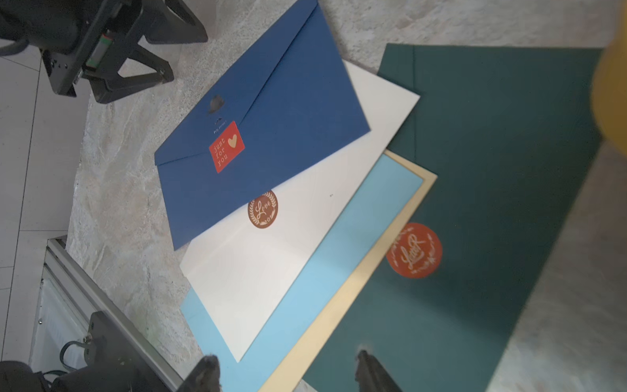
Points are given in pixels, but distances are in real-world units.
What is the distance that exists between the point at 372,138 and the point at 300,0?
0.397ft

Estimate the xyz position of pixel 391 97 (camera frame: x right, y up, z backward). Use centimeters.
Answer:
(4.8, 5.7, -18.0)

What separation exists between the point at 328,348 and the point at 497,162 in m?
0.148

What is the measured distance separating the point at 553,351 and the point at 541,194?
0.070 m

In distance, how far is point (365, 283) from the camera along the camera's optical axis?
177 mm

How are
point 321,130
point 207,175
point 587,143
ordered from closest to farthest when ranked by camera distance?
1. point 587,143
2. point 321,130
3. point 207,175

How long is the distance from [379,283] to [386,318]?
0.020 meters

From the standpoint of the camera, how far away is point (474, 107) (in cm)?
16.0

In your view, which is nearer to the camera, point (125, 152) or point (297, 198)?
point (297, 198)

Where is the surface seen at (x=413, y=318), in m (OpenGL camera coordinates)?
(0.059, -0.069, -0.162)

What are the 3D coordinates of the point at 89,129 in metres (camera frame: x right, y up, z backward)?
(-0.341, 0.093, -0.375)

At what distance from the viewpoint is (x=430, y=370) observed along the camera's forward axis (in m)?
0.156

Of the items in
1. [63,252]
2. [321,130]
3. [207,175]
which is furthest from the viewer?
[63,252]

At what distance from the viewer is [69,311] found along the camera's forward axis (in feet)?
1.188

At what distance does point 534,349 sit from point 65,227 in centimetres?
63.6

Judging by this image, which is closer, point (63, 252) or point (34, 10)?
point (34, 10)

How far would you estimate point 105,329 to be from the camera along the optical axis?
30.0cm

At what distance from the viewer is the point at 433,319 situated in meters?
0.158

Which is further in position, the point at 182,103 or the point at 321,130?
the point at 182,103

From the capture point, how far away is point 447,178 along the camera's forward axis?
162 millimetres

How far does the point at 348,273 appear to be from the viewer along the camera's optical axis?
0.182m

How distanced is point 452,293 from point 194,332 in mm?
228

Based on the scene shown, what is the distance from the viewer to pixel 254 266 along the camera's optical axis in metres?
0.218
